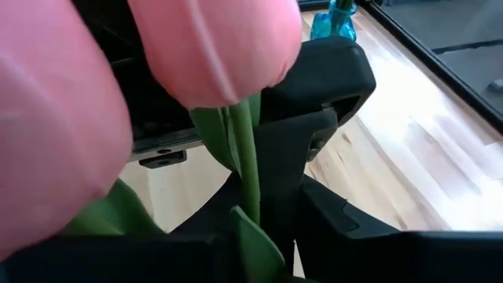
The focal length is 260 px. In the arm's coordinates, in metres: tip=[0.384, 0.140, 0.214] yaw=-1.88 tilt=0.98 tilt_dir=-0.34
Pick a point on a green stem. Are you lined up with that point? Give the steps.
Green stem: pixel (244, 145)
Spot straight below the gripper: (274, 181)
Gap right in the image ≈ -0.014 m
Gap up in the image ≈ -0.006 m (measured parallel to the ground, though from here the point appears above the landing spot)
Image right, in the arm's axes = (cos(yaw), sin(yaw)) = (cos(-1.88), sin(-1.88)) = (-0.304, -0.953)
Image up, in the arm's axes = (-sin(yaw), cos(yaw)) = (0.953, -0.304)
Move = gap right × image right + gap up × image up = -0.014 × (-0.304, -0.953) + (-0.006) × (0.953, -0.304) = (-0.001, 0.015) m
New position = tip + move = (0.384, 0.140) + (-0.001, 0.015) = (0.383, 0.155) m
Length of the move = √((-0.001)² + 0.015²) = 0.015 m
Lined up (within 0.02 m)? 0.015 < 0.02, so yes
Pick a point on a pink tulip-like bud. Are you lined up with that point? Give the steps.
Pink tulip-like bud: pixel (222, 43)
Spot straight below the gripper: (274, 181)
Gap right in the image ≈ -0.018 m
Gap up in the image ≈ -0.005 m (measured parallel to the ground, though from here the point appears above the landing spot)
Image right, in the arm's axes = (cos(yaw), sin(yaw)) = (cos(-1.88), sin(-1.88)) = (-0.304, -0.953)
Image up, in the arm's axes = (-sin(yaw), cos(yaw)) = (0.953, -0.304)
Move = gap right × image right + gap up × image up = -0.018 × (-0.304, -0.953) + (-0.005) × (0.953, -0.304) = (0.001, 0.019) m
New position = tip + move = (0.384, 0.140) + (0.001, 0.019) = (0.385, 0.159) m
Length of the move = √(0.001² + 0.019²) = 0.019 m
Lined up (within 0.02 m)? 0.019 < 0.02, so yes
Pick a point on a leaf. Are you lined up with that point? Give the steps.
Leaf: pixel (262, 259)
Spot straight below the gripper: (274, 181)
Gap right in the image ≈ -0.007 m
Gap up in the image ≈ -0.034 m
Image right, in the arm's axes = (cos(yaw), sin(yaw)) = (cos(-1.88), sin(-1.88)) = (-0.304, -0.953)
Image up, in the arm's axes = (-sin(yaw), cos(yaw)) = (0.953, -0.304)
Move = gap right × image right + gap up × image up = -0.007 × (-0.304, -0.953) + (-0.034) × (0.953, -0.304) = (-0.030, 0.017) m
New position = tip + move = (0.384, 0.140) + (-0.030, 0.017) = (0.354, 0.157) m
Length of the move = √((-0.030)² + 0.017²) = 0.034 m
Lined up (within 0.02 m)? 0.034 ≥ 0.02, so no
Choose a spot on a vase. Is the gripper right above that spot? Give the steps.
Vase: pixel (332, 23)
Spot straight below the gripper: (274, 181)
Gap right in the image ≈ 0.133 m
Gap up in the image ≈ 0.354 m
Image right, in the arm's axes = (cos(yaw), sin(yaw)) = (cos(-1.88), sin(-1.88)) = (-0.304, -0.953)
Image up, in the arm's axes = (-sin(yaw), cos(yaw)) = (0.953, -0.304)
Move = gap right × image right + gap up × image up = 0.133 × (-0.304, -0.953) + 0.354 × (0.953, -0.304) = (0.297, -0.234) m
New position = tip + move = (0.384, 0.140) + (0.297, -0.234) = (0.681, -0.094) m
Length of the move = √(0.297² + (-0.234)²) = 0.378 m
Lined up (within 0.02 m)? 0.378 ≥ 0.02, so no
